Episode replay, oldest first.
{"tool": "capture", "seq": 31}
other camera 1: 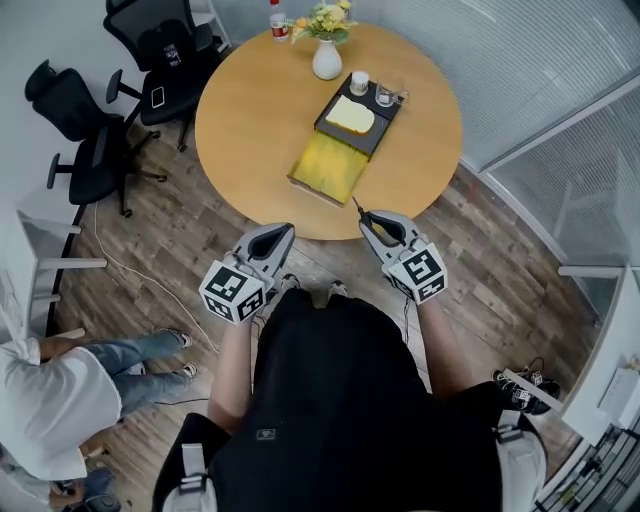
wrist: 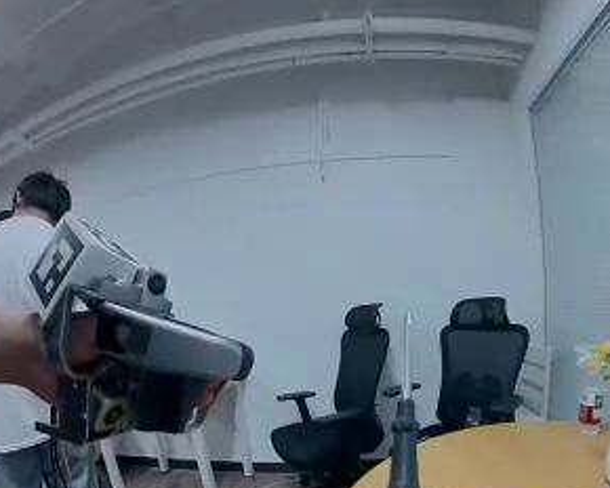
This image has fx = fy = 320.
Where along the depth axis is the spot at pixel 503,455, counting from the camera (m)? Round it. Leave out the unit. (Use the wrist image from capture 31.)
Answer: 0.5
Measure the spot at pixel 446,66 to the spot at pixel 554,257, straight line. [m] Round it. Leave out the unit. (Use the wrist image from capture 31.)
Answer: 1.7
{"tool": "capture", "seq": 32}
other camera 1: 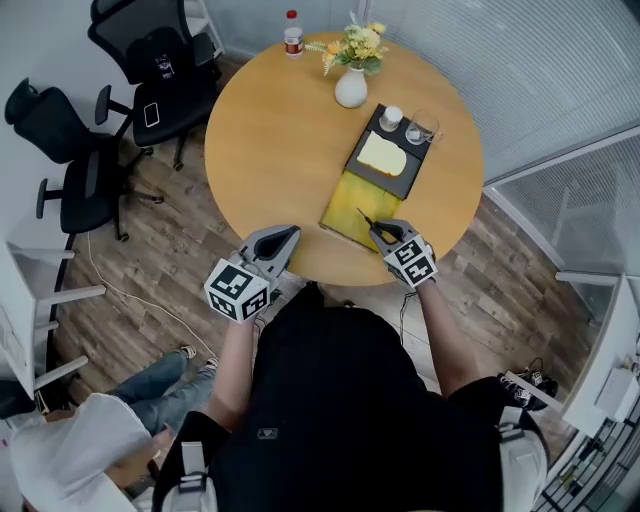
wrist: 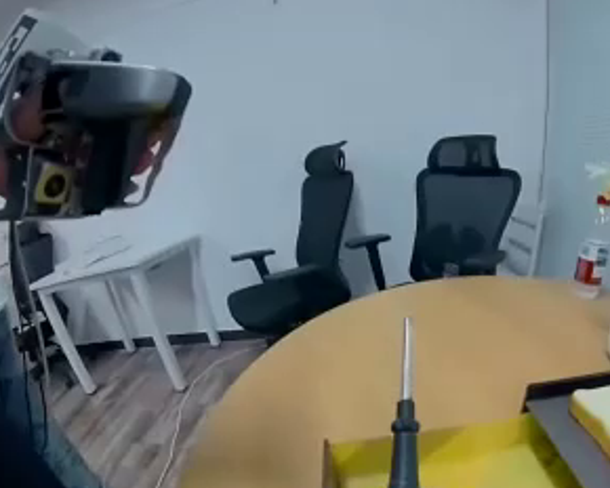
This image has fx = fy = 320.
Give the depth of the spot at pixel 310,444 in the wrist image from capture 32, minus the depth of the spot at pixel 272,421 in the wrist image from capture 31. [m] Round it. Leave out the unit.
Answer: -1.7
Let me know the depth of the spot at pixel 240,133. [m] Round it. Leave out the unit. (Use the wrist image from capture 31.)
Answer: 2.5
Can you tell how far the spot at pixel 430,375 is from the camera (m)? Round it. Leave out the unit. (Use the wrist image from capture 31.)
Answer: 1.7
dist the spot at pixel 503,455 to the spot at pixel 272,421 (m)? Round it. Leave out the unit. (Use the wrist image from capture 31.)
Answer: 1.8
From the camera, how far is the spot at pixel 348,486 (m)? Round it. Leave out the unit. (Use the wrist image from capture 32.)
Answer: 0.2
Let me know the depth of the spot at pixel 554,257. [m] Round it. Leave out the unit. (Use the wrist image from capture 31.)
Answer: 1.4
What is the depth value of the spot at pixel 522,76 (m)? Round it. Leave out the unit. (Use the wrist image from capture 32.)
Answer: 1.5
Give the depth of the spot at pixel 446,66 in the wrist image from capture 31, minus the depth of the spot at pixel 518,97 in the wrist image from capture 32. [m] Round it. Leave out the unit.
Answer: 0.8
